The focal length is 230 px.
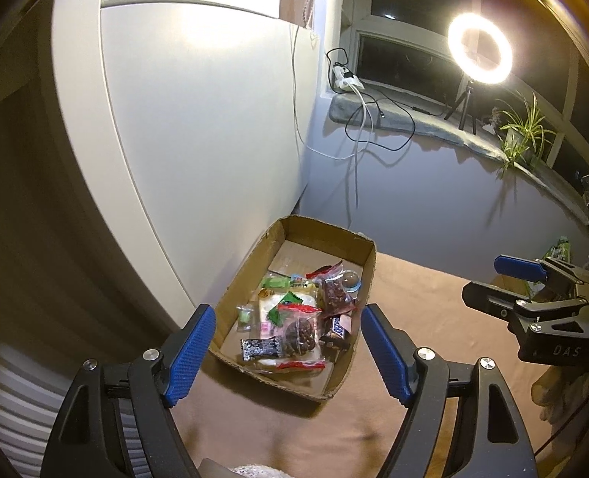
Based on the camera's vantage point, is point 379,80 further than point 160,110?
Yes

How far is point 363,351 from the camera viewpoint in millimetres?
300

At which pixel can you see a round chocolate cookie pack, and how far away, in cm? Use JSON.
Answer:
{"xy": [300, 332], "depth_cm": 24.8}

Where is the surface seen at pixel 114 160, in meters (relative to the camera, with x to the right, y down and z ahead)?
(-0.127, -0.057, 0.122)

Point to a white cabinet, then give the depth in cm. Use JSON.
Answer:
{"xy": [198, 144], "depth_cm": 21.5}

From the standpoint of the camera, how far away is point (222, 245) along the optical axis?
34.1 cm

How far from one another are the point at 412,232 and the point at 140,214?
86.7cm

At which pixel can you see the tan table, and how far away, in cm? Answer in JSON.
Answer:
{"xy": [425, 334], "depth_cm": 31.6}

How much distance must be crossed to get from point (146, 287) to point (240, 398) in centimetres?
18.5

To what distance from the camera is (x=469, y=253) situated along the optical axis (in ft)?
2.50

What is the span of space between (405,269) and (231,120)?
1.268ft

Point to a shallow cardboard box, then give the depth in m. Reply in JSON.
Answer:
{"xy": [363, 258], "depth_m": 0.395}

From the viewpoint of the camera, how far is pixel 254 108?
30.1 cm

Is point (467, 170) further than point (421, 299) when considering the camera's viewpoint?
Yes

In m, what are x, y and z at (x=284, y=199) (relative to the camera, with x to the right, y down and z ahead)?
(-0.026, -0.103, 0.600)

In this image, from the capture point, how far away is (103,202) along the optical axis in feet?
0.40

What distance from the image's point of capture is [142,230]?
16.9 centimetres

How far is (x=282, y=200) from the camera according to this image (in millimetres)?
588

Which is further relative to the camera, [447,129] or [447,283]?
[447,129]

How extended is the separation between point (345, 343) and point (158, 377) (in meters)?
0.25

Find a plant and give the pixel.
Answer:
(521, 132)

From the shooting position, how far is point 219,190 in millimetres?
289

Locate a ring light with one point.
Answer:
(479, 49)
